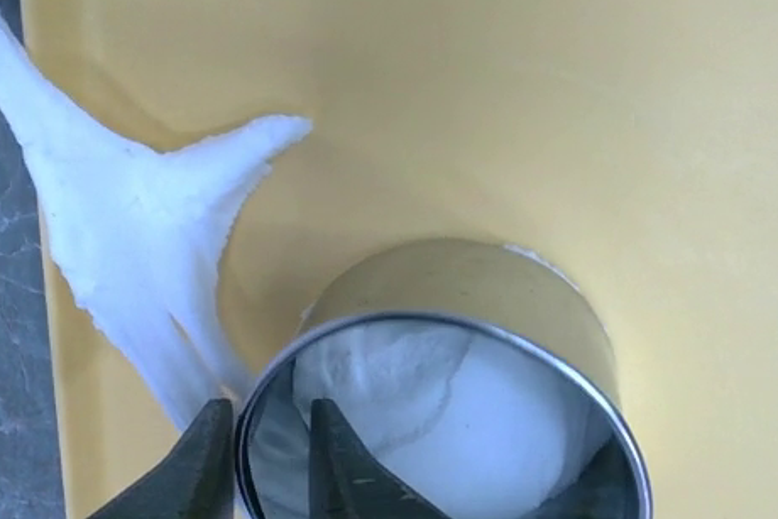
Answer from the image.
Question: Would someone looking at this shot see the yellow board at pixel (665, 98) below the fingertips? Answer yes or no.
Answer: no

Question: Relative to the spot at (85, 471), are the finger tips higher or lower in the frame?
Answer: higher

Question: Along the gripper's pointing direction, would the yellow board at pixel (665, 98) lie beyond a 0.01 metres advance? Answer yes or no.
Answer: yes

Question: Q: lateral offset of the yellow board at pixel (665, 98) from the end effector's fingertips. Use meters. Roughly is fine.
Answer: right 0.07 metres

